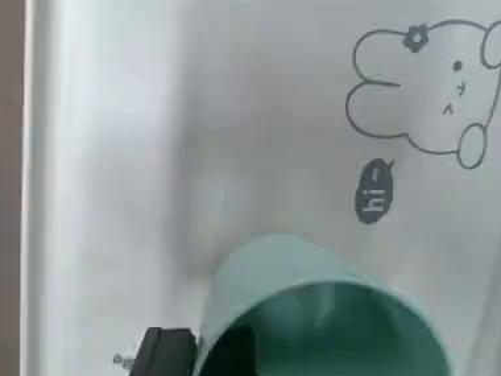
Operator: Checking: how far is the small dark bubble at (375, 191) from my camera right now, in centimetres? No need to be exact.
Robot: The depth is 21 centimetres.
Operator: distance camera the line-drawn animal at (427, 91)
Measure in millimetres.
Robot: The line-drawn animal at (427, 91) sits about 205 millimetres away.
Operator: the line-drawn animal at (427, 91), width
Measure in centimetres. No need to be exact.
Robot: Somewhere near 6 centimetres.
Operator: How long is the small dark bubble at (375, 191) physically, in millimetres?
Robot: Roughly 27 millimetres.
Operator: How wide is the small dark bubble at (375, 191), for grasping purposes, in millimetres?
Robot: Best guess: 15 millimetres.
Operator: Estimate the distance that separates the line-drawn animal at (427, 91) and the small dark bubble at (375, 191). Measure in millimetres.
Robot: 46 millimetres or so.
